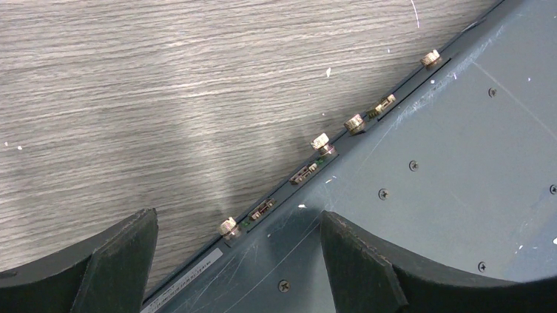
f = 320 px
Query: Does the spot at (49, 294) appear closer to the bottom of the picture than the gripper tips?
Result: Yes.
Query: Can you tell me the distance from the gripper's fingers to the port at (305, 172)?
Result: That's about 43 mm.
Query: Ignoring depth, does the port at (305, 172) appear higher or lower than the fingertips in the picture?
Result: In the picture, the port at (305, 172) appears higher than the fingertips.
